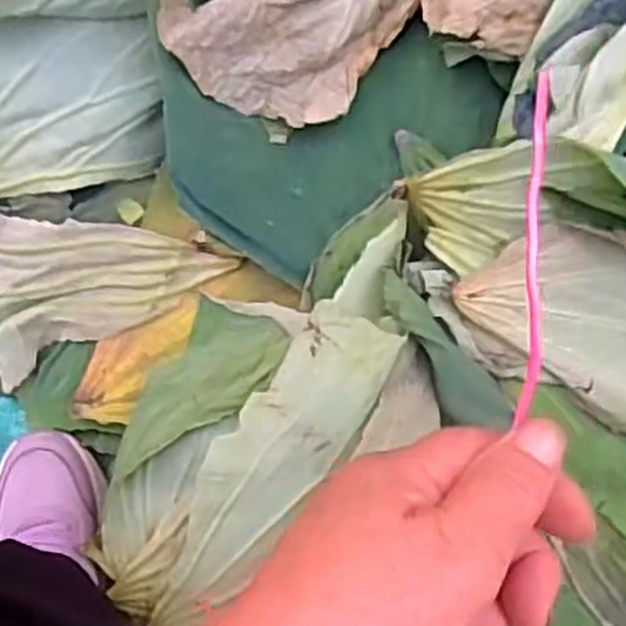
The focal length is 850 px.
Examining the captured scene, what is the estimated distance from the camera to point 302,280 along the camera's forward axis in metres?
0.633

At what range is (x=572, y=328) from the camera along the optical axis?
2.023ft

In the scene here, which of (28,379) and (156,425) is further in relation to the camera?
(28,379)

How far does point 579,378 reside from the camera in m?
0.620

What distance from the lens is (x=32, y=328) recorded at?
0.647 metres

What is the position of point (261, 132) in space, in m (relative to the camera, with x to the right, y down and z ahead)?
(-0.039, -0.133, 0.647)

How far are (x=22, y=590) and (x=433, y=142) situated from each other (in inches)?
16.53

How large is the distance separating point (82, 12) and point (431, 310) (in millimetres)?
322

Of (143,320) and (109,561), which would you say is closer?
(109,561)

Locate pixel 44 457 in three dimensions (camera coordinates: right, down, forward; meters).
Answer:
(-0.203, 0.109, 0.625)

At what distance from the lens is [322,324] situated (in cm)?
57.5

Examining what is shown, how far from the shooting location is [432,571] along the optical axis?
0.198m

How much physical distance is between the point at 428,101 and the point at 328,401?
236mm

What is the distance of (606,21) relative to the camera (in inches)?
23.56

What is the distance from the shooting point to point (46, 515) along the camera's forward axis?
602 millimetres

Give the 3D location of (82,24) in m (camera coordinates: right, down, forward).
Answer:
(-0.164, -0.203, 0.618)

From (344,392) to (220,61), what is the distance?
25.1 cm

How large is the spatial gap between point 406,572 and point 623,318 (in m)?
0.467

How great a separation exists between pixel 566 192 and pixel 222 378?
26.5cm

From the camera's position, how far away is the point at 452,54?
632mm
